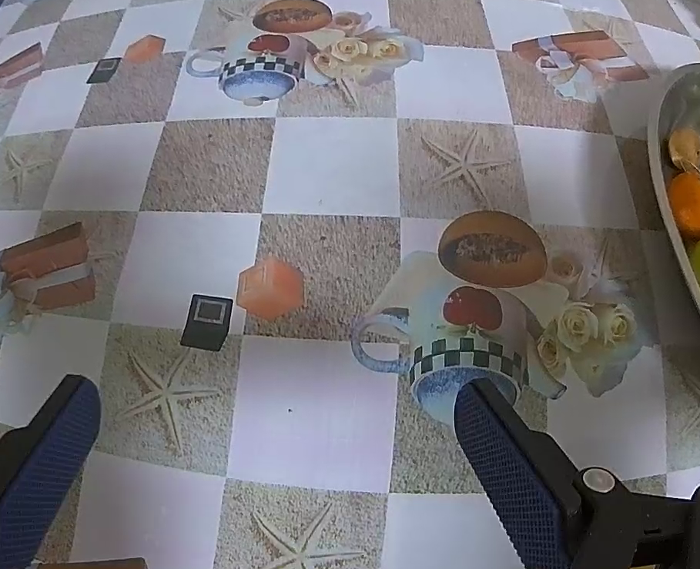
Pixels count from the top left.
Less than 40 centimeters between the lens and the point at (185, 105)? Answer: yes
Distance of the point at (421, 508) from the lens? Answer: about 17.2 centimeters
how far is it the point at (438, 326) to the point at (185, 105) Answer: about 18.6 centimeters
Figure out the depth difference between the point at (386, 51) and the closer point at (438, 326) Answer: about 6.1 centimeters
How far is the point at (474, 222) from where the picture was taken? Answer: about 21.8 centimeters
